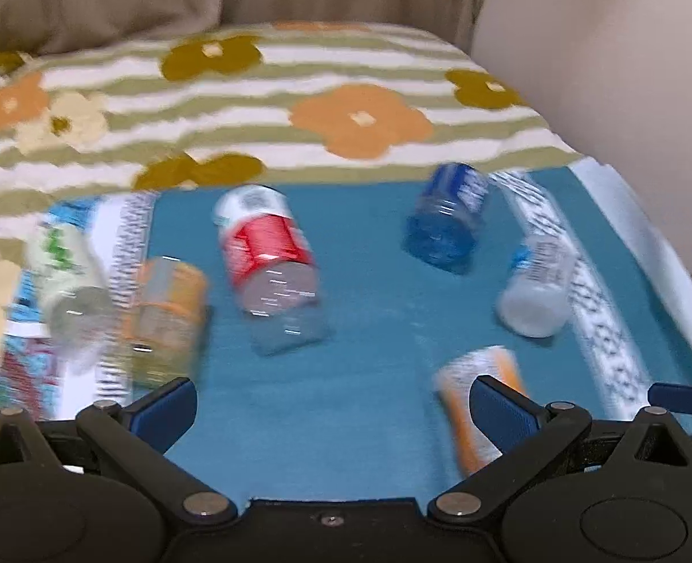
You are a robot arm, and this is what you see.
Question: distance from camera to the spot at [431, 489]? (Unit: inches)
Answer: The camera is 10.2 in from the spot at [431, 489].

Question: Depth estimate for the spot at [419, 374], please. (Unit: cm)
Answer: Roughly 31.2 cm from the viewpoint.

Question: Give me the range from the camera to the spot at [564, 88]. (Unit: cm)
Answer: 90.9 cm or so.

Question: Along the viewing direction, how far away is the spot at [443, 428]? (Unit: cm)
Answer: Around 28.8 cm.

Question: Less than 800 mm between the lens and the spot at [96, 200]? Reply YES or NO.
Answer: YES

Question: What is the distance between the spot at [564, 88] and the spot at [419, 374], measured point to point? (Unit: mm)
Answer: It comes to 965 mm.

